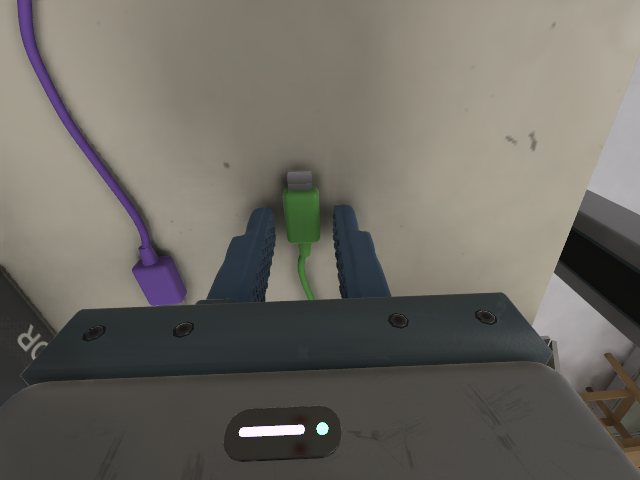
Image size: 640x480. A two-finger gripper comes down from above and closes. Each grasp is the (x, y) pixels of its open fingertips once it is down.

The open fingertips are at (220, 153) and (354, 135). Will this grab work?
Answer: No

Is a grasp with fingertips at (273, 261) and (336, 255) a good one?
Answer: Yes

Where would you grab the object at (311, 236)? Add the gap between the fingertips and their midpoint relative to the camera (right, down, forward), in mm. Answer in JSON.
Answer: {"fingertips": [[261, 247], [355, 225]], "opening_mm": 55, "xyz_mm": [-7, -2, 170]}

